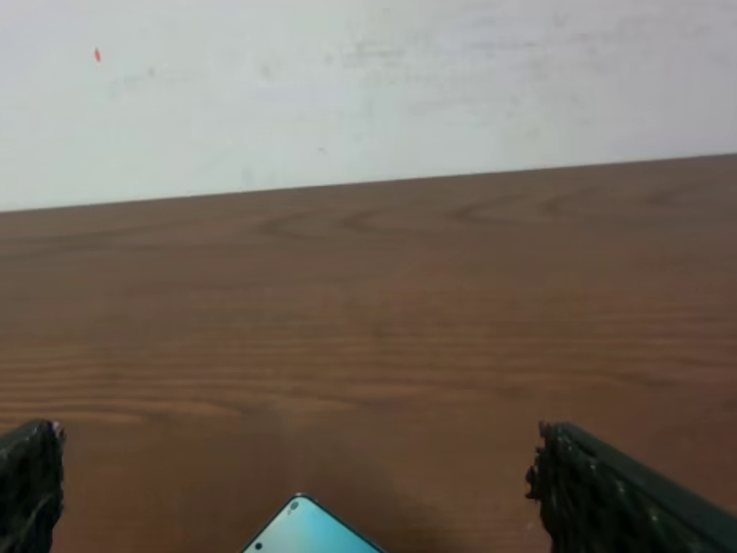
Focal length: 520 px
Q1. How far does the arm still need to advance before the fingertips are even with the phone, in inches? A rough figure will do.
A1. 4 inches

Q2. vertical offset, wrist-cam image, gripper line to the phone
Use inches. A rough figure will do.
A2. 6 inches down

